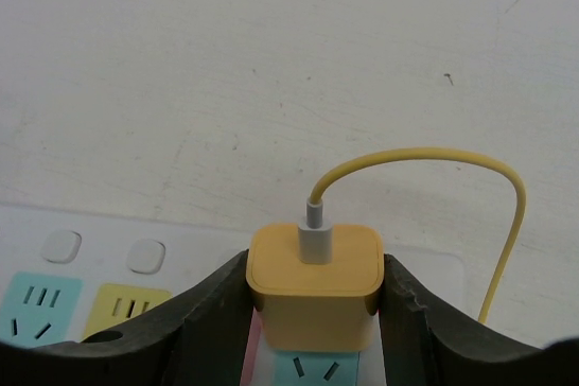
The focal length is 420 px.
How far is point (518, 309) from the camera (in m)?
0.203
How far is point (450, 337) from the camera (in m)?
0.078
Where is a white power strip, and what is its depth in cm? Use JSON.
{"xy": [92, 249], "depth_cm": 19.0}
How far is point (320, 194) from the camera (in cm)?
12.0
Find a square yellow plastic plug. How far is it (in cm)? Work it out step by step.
Pixel: (316, 308)
Edges: (250, 287), (378, 289)
Span in pixels = √((378 - 250)² + (289 - 287)²) = 128 px
Real span ≈ 3.8 cm
Distance from the camera = focal length · real span / span in pixels = 420 · 3.8 / 128 = 12.5 cm
